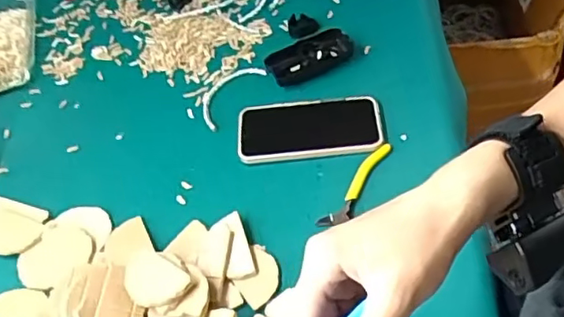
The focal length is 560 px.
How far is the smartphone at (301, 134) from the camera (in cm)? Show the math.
Edge pixels: (238, 137), (383, 123)
Actual size parallel to the image plane ≈ 17.0 cm
Size in pixels = √((383 − 238)² + (137 − 123)²) = 146 px
Distance = focal length × actual size ÷ size in pixels = 560 × 17.0 ÷ 146 = 65.2 cm
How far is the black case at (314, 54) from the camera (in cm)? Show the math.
Edge pixels: (271, 74), (351, 39)
Actual size parallel to the image plane ≈ 11.3 cm
Size in pixels = √((351 − 271)² + (74 − 39)²) = 87 px
Distance = focal length × actual size ÷ size in pixels = 560 × 11.3 ÷ 87 = 72.7 cm
